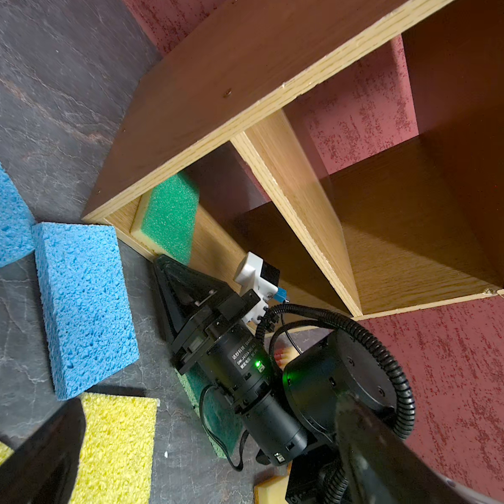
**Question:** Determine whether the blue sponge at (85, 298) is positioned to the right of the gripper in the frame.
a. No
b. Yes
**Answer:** a. No

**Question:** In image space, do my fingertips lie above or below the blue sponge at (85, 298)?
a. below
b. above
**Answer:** a. below

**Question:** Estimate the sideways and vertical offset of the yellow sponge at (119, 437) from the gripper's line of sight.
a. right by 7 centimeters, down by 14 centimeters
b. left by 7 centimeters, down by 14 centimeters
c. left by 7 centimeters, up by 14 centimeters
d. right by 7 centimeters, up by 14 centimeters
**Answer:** b. left by 7 centimeters, down by 14 centimeters

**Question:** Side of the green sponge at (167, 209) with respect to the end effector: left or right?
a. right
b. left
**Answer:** b. left

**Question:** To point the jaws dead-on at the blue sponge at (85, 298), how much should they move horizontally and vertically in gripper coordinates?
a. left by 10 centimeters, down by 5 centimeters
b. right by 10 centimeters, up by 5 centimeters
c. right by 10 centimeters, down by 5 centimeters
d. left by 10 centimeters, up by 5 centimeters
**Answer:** a. left by 10 centimeters, down by 5 centimeters

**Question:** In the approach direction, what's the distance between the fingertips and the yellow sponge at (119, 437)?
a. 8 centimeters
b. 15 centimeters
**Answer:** a. 8 centimeters

